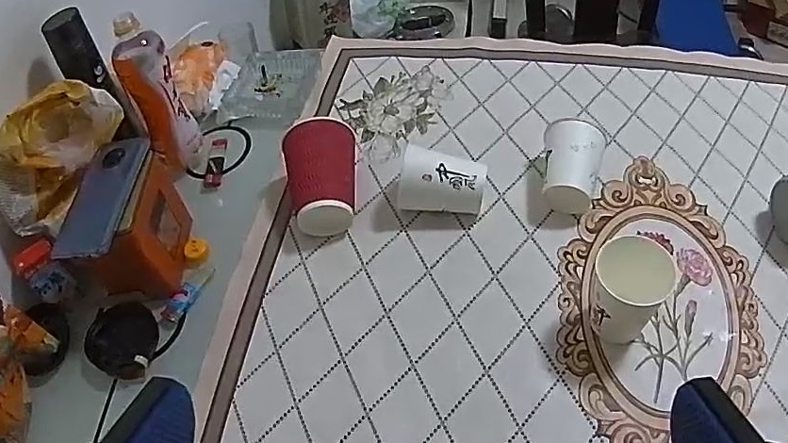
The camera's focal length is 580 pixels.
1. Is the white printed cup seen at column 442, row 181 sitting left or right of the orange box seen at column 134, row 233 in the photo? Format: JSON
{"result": "right"}
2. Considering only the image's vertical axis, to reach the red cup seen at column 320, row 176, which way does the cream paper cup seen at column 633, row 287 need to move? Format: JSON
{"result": "up"}
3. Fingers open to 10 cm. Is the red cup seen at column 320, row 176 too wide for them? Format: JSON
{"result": false}
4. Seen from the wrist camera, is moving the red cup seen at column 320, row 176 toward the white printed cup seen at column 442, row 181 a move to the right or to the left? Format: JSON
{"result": "right"}
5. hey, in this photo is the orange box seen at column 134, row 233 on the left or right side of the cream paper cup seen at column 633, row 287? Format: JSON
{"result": "left"}
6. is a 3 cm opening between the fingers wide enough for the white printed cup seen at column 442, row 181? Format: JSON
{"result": false}
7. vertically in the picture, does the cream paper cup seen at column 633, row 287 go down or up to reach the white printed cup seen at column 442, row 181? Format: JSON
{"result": "up"}
